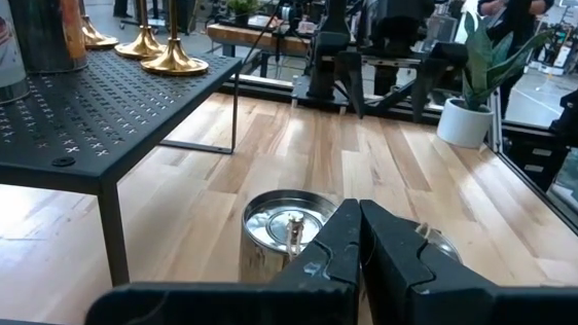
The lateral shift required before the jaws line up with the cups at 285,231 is 4.0 cm left.
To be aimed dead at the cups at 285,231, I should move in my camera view down.
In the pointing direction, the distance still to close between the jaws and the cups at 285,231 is 10.2 cm.
